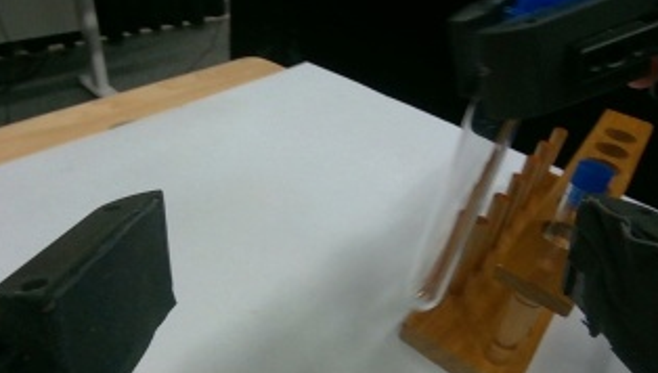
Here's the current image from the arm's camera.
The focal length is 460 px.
The estimated depth of point (531, 296) from the camera is 7.9 inches.
The camera is separated from point (9, 38) by 58.3 inches.
The scene depth at point (321, 346) is 10.2 inches.
Relative to the camera, point (158, 248) sits at a depth of 3.4 inches.
Point (277, 223) has a depth from the camera of 13.4 inches.
The estimated depth of point (426, 172) from the camera is 16.5 inches.
Relative to the camera, point (313, 47) sits at a depth of 50.2 inches.
